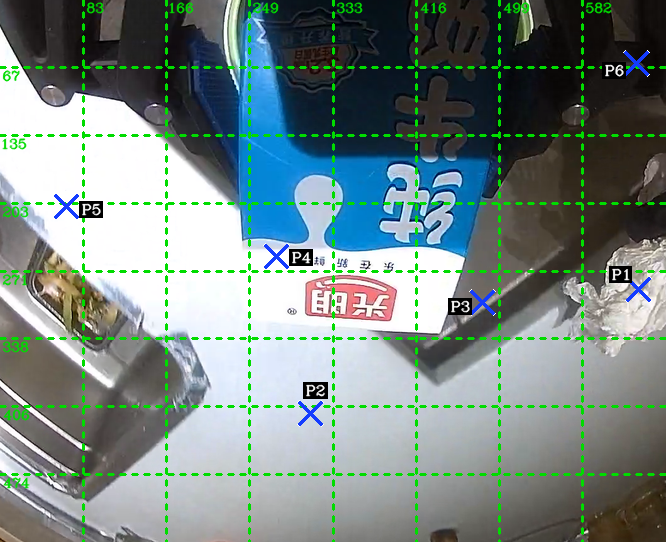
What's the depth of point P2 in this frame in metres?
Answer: 0.262 m
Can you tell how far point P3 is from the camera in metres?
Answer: 0.288 m
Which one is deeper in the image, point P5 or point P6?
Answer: point P5
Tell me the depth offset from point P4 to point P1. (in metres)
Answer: 0.034 m
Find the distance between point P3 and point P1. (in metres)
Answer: 0.150 m
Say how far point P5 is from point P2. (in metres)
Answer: 0.210 m
